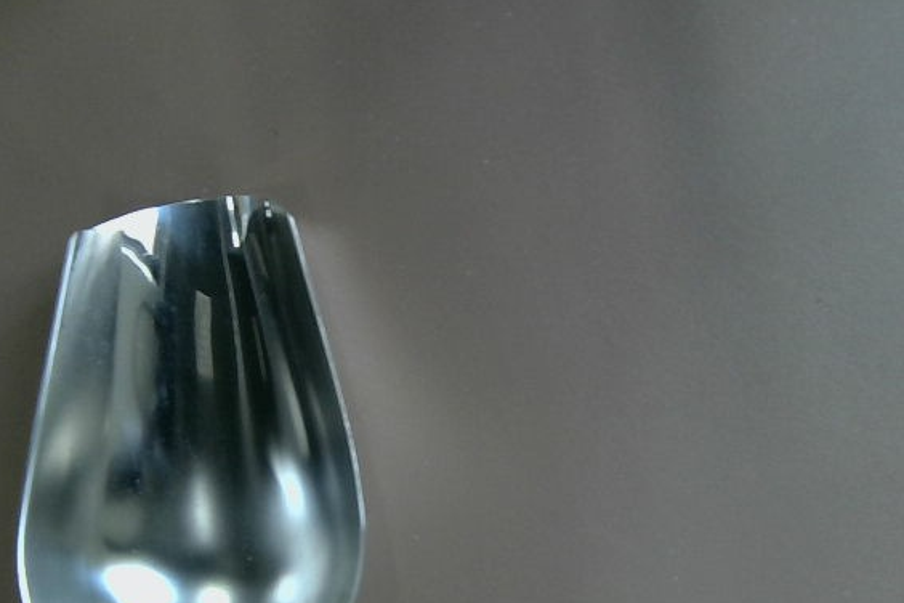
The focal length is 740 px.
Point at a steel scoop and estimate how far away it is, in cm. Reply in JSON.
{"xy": [191, 530], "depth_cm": 21.8}
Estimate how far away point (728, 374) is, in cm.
21.5
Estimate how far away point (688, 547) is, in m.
0.217
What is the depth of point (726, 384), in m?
0.215
